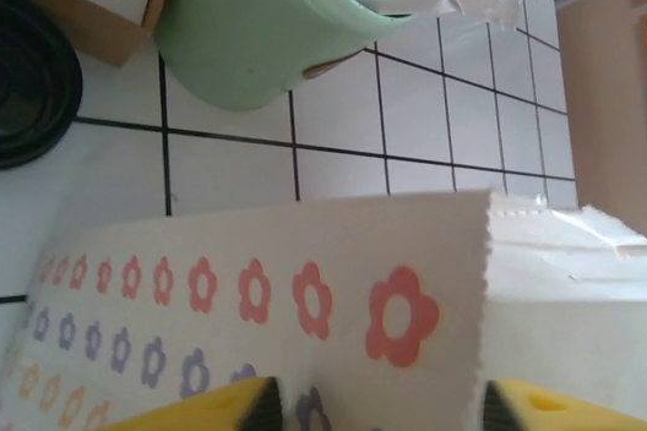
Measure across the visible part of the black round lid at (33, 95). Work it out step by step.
Actual size ~ 7.6 cm
Edges: (33, 5), (33, 158)
Size in the image = 158 - 5 = 153 px
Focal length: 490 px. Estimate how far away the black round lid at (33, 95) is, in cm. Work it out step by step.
Distance from the camera = focal length * actual size / size in the image = 490 * 7.6 / 153 = 24.3 cm
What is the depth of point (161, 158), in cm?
30.8
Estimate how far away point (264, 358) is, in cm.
11.0
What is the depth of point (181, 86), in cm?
32.3
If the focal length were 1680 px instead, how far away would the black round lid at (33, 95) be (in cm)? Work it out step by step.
Distance from the camera = focal length * actual size / size in the image = 1680 * 7.6 / 153 = 83.5 cm
